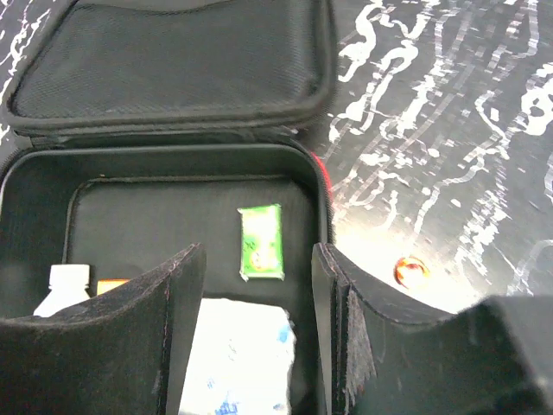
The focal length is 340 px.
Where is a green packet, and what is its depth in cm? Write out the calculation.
Location: (262, 261)
Edge pixels: (259, 206), (262, 276)
Size in the image = √((262 - 259)² + (276 - 206)²) = 70 px
Actual size ≈ 5.7 cm
Distance = focal length × actual size / size in the image = 340 × 5.7 / 70 = 27.7 cm
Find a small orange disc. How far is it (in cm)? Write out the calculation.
Location: (411, 272)
Edge pixels: (394, 272), (429, 272)
Size in the image = 429 - 394 = 35 px
Actual size ≈ 2.9 cm
Distance = focal length × actual size / size in the image = 340 × 2.9 / 35 = 28.2 cm
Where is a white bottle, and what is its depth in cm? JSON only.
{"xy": [70, 278], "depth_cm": 28.2}
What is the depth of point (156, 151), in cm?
24.7
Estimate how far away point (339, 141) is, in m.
0.315
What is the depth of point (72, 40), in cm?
29.2
